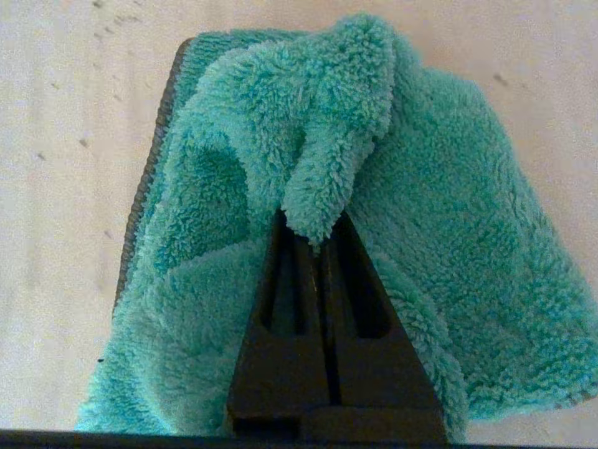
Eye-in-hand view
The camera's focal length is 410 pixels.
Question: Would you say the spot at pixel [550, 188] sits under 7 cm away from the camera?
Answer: No

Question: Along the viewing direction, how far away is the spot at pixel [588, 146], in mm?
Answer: Its depth is about 168 mm.

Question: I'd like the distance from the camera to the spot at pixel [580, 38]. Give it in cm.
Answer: Depth: 17.4 cm.

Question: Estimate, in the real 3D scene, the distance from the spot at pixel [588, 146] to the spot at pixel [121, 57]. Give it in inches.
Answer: Straight line: 8.0 in.

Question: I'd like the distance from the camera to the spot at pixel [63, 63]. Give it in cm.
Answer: Estimated at 18.3 cm.

